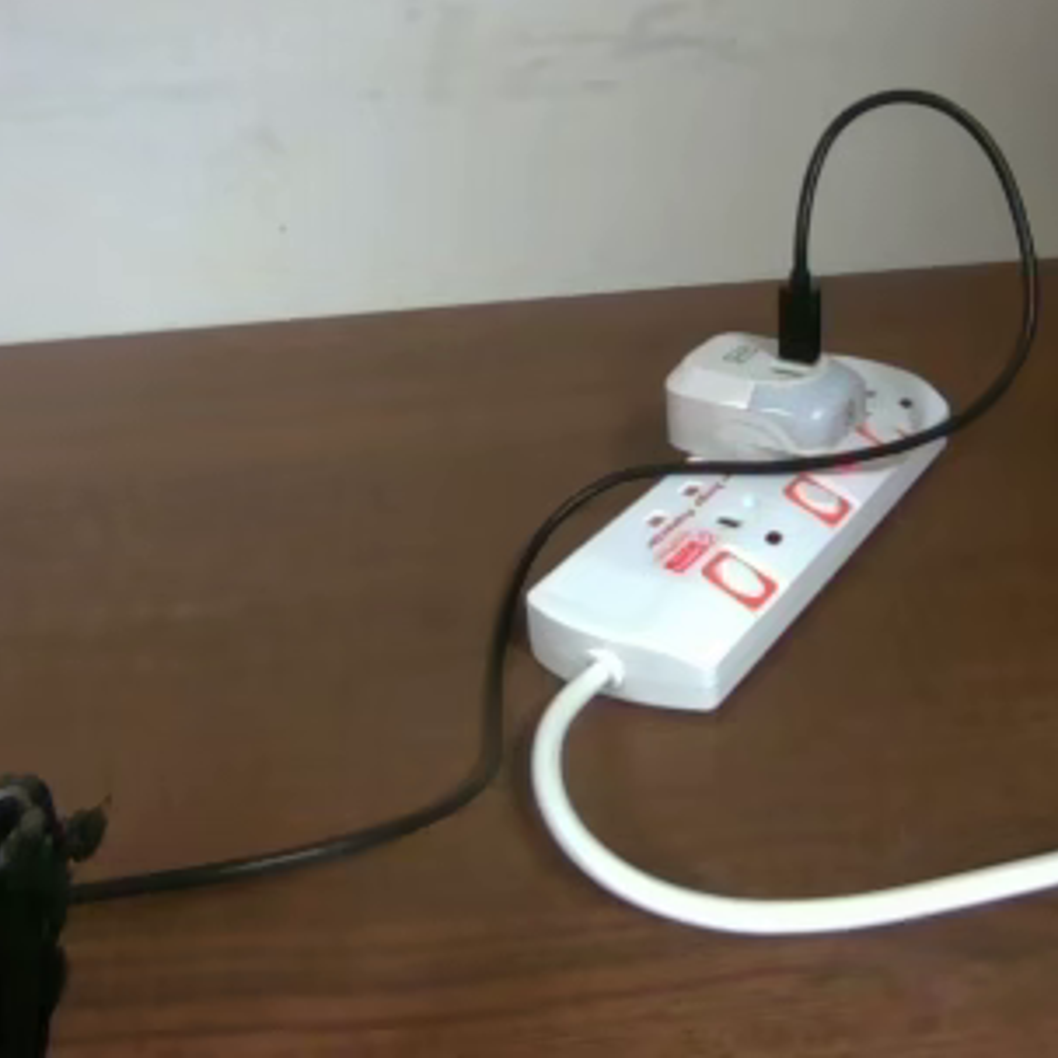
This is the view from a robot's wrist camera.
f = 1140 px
**Question:** Width of the white plug adapter at [752, 406] greater than 30 mm? Write 1 for yes and 0 for no.
**Answer:** 1

**Question:** How long would the white plug adapter at [752, 406] be if I held it up to a ruler? Tell me briefly.
**Answer:** I'd put the white plug adapter at [752, 406] at 69 mm.

